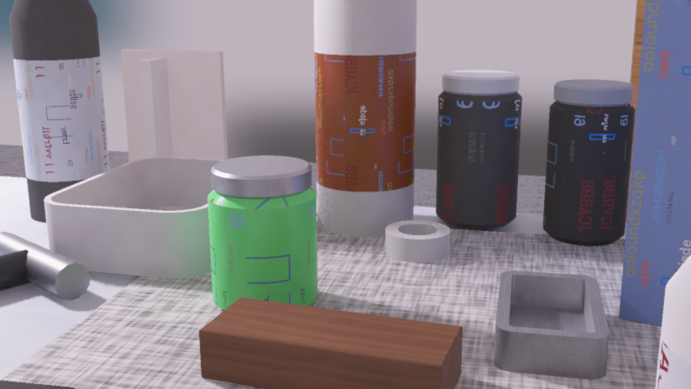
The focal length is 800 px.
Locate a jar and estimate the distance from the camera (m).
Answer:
[588,161], 0.638 m

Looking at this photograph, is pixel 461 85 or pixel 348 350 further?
pixel 461 85

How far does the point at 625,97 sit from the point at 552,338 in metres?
0.273

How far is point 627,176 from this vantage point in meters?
0.653

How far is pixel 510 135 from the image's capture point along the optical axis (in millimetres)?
689

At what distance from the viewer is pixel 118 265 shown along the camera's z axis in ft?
1.974

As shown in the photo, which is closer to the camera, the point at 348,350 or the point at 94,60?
the point at 348,350

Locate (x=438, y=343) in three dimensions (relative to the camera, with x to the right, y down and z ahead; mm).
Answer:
(48, 77, 415)

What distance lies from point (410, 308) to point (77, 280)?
0.767 feet

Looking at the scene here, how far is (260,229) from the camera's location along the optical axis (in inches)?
19.54

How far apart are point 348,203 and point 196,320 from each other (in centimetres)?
20.7

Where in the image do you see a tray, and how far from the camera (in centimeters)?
[551, 312], 52.0 centimeters

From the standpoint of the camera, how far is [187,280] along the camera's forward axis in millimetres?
590

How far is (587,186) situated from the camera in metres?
0.643

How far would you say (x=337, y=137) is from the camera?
0.674m

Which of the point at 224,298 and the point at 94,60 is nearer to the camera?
the point at 224,298

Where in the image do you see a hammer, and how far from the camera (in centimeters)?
(27, 269), 57.5 centimeters

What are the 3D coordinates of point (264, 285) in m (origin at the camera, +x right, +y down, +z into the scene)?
(-0.052, 0.057, 0.506)

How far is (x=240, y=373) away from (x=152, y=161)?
0.380 meters

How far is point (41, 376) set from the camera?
1.459 feet
